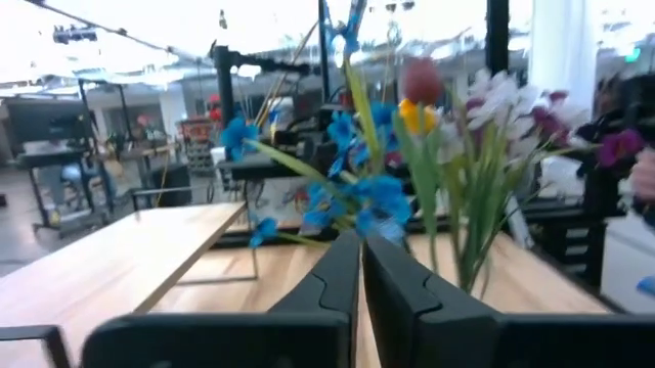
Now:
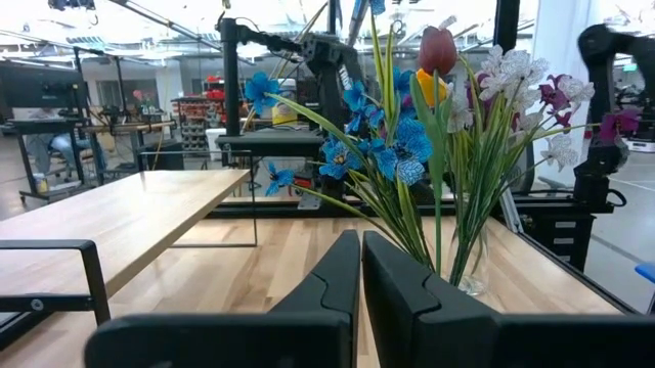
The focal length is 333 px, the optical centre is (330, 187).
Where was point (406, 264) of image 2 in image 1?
on the gripper
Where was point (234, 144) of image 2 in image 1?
[235, 169]
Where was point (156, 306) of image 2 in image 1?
hidden
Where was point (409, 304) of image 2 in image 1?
on the gripper
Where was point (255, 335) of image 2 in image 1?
on the gripper
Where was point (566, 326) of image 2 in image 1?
on the gripper
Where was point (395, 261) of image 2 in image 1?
on the gripper
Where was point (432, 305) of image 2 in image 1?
on the gripper
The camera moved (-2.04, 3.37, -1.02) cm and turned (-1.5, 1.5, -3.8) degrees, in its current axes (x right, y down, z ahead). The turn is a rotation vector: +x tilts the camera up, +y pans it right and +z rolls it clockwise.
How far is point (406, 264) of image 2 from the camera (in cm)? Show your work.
In image 1: it moves with the camera, so can't triangulate
Depth: about 8.0 cm
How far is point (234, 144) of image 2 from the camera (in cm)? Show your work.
In image 1: (235, 169)
Lens distortion: small
Without the rotation = (235, 169) rotated by (1.5, -1.5, 3.8) degrees = (227, 153)
Shift in y = 153 - 144 = 9 px, too small to triangulate
Depth: about 100.4 cm
